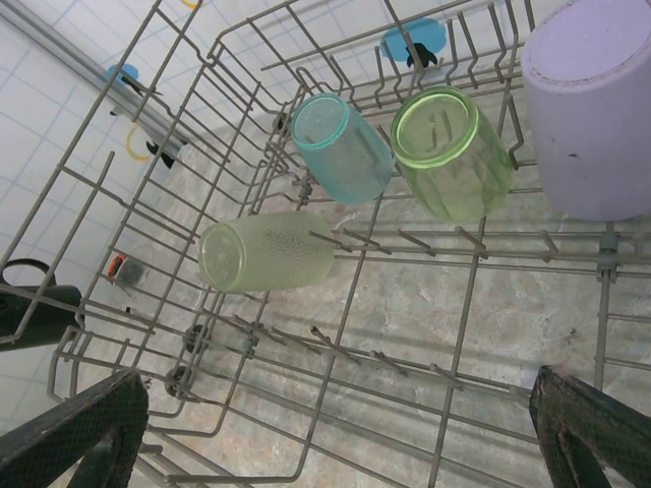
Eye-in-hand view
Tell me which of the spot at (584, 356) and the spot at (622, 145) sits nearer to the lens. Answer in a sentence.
Comparing the spot at (584, 356) and the spot at (622, 145), the smaller distance from the camera belongs to the spot at (622, 145).
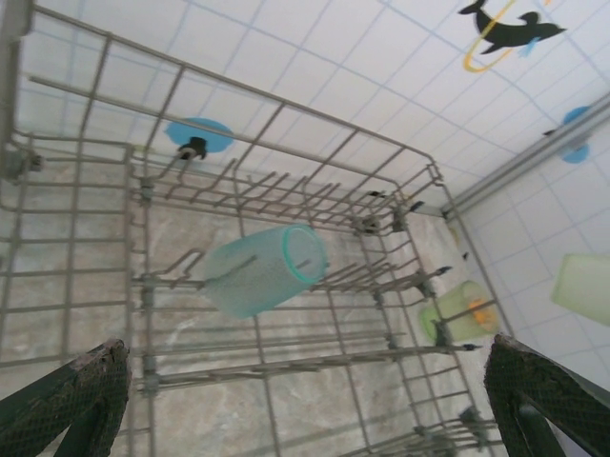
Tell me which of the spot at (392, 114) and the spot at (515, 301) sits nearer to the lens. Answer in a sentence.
Comparing the spot at (392, 114) and the spot at (515, 301), the smaller distance from the camera belongs to the spot at (392, 114).
